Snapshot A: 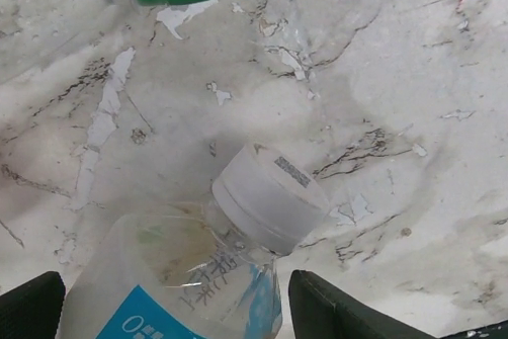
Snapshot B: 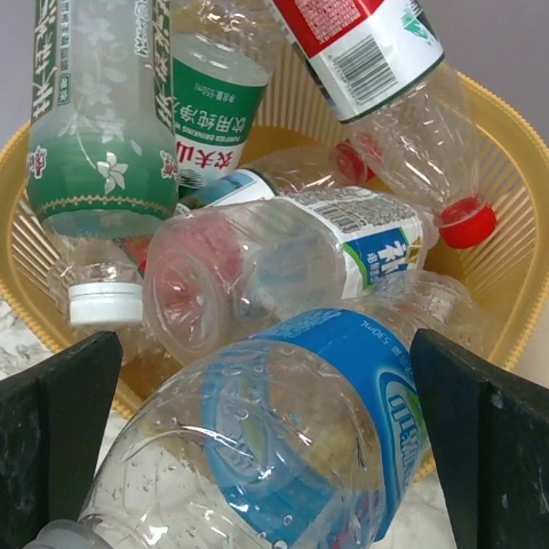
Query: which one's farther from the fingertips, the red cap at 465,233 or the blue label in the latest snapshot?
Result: the red cap
